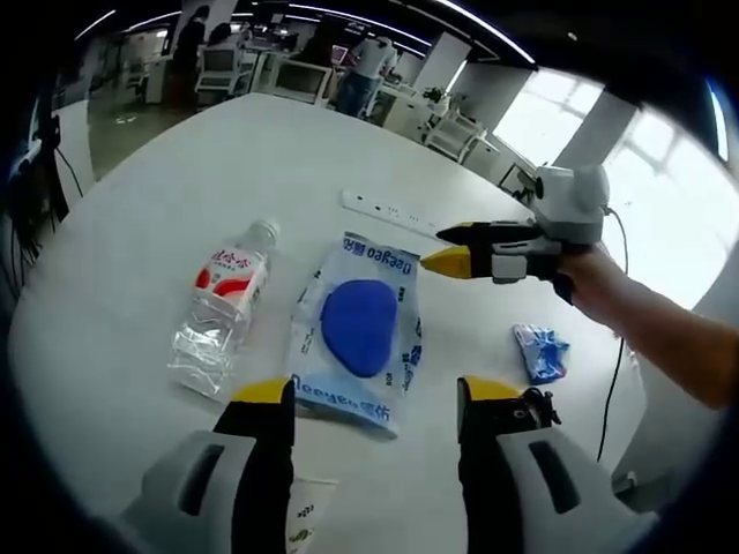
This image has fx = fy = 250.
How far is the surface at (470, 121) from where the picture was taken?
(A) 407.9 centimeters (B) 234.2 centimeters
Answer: B
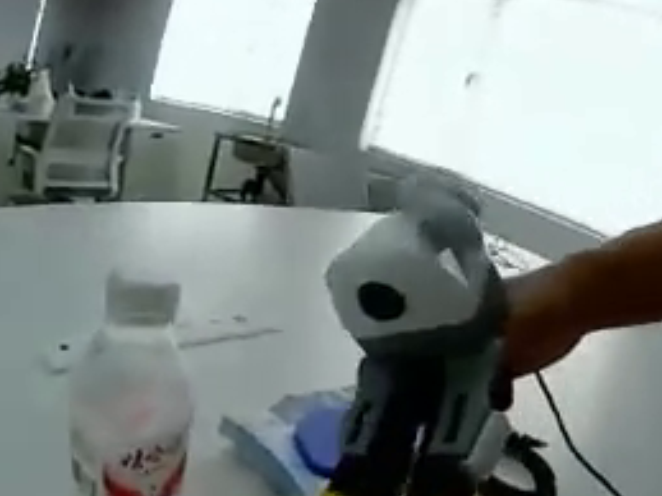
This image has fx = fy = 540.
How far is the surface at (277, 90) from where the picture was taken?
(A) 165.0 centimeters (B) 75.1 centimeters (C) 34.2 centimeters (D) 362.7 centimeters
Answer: D
